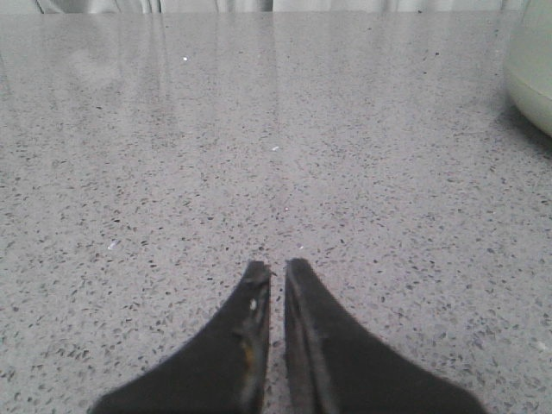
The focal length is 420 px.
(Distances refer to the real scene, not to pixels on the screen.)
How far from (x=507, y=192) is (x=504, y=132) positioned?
0.260ft

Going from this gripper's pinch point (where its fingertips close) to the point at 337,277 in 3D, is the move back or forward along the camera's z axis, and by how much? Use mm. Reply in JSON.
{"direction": "forward", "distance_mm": 66}

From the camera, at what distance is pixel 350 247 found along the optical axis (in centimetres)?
19.8

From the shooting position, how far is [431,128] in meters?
0.299

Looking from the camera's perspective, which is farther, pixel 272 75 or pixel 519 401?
pixel 272 75

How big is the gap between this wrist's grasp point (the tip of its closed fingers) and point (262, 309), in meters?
0.032

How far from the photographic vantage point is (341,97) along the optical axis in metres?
0.348

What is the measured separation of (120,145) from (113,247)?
0.102 meters

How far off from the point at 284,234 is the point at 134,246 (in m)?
0.070

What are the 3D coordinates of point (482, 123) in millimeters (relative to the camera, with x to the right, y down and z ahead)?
(147, -47, 306)

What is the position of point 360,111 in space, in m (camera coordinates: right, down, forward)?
(0.064, -0.059, 0.323)

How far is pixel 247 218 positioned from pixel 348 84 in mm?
205

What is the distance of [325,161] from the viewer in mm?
262

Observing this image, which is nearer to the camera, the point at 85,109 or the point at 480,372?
the point at 480,372

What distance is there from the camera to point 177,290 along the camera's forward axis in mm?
176

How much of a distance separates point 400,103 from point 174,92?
0.604 ft

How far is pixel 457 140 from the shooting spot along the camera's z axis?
0.936 feet

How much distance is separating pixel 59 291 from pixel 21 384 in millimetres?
41

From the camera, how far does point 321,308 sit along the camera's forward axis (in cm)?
8.5

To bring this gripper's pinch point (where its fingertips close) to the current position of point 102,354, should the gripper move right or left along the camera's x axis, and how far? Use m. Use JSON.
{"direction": "left", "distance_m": 0.061}

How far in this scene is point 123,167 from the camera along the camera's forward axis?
255mm

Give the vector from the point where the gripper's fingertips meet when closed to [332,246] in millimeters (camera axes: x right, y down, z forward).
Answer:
(27, -7, 82)

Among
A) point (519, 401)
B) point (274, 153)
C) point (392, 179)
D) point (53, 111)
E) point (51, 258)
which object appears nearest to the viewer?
point (519, 401)

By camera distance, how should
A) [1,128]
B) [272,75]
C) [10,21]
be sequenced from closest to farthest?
1. [1,128]
2. [272,75]
3. [10,21]

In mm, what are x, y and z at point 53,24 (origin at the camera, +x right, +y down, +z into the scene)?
(-278, -205, 534)

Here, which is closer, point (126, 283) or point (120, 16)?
point (126, 283)

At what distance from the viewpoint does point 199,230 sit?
0.679 ft
